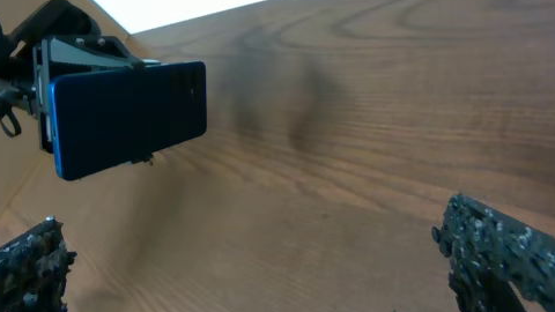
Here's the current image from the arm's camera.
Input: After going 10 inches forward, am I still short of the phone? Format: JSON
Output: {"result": false}
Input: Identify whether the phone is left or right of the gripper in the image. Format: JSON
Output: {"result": "left"}
